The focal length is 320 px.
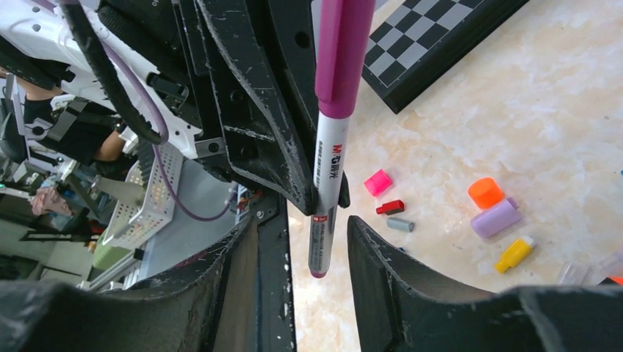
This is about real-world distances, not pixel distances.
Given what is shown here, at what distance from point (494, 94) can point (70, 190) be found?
3749mm

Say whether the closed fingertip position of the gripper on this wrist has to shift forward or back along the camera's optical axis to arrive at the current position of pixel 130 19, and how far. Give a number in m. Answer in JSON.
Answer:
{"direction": "forward", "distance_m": 0.058}

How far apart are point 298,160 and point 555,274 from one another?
0.872 feet

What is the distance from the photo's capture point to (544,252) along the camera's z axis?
0.273m

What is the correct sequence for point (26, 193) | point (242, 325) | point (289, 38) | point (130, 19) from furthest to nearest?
point (26, 193) > point (130, 19) > point (289, 38) > point (242, 325)

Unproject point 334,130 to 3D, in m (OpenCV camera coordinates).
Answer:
(0.007, -0.014, 0.095)

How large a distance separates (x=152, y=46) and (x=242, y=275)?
0.625ft

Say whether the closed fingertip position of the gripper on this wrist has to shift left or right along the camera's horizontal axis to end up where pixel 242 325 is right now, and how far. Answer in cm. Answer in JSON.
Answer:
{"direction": "left", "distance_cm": 2.0}

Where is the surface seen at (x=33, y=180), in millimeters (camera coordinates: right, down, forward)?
(-2465, 16, 2779)

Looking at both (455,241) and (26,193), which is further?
(26,193)

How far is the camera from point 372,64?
0.499 meters

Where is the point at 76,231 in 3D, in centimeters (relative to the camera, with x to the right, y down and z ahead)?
(-211.3, 47.9, 282.4)

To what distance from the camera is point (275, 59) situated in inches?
5.72

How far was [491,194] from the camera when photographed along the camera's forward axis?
30.2cm

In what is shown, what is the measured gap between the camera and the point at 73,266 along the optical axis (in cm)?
356.8

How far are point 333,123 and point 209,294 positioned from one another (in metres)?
0.056

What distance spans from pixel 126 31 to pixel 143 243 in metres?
0.784

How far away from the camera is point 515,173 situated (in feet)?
1.045

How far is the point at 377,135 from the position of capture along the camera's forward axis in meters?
0.475

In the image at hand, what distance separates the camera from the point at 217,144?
7.17 inches

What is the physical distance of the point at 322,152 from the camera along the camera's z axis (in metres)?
0.102

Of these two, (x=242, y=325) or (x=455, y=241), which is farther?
(x=455, y=241)

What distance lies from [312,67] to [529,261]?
0.264 metres

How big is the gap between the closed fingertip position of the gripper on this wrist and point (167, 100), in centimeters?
22.3

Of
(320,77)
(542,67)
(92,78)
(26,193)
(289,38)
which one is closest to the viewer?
(320,77)

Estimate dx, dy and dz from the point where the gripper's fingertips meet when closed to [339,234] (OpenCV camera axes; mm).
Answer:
(41, 57, 288)

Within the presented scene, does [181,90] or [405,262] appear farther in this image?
[181,90]
